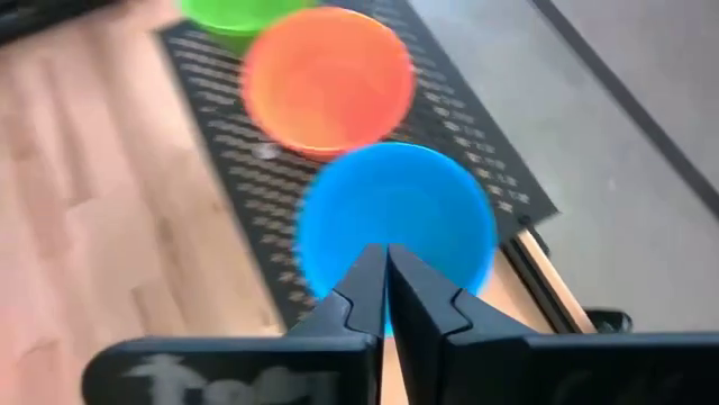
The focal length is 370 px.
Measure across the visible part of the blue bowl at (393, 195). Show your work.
True size ~ 12.1 cm
Edges: (299, 222), (492, 216)
Size in the image = sqrt((492 - 299)**2 + (222 - 216)**2) = 193 px
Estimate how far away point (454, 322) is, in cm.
6.3
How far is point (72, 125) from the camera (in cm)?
48.1
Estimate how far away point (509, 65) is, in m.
1.521
